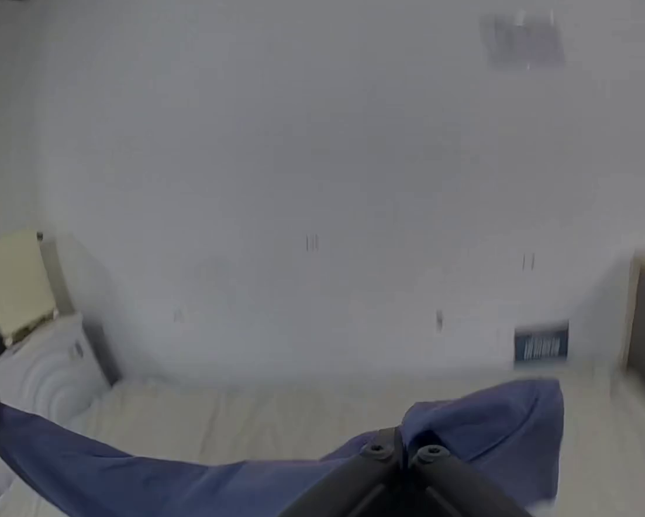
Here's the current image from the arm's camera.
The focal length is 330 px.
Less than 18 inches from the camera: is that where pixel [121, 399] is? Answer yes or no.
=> no
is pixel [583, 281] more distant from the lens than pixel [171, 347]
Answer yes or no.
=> no
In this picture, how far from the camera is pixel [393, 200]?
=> 34.5 inches
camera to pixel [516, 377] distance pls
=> 31.0 inches
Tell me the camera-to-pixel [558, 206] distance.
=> 28.5 inches
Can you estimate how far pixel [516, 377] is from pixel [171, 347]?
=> 51.5 inches
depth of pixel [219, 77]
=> 37.8 inches
